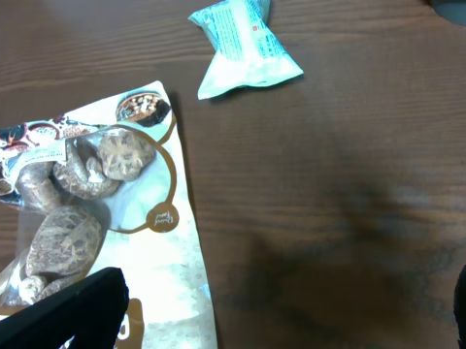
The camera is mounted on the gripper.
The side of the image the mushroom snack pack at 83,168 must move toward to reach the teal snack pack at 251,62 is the right.
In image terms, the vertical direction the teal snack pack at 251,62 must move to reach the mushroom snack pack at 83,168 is down.
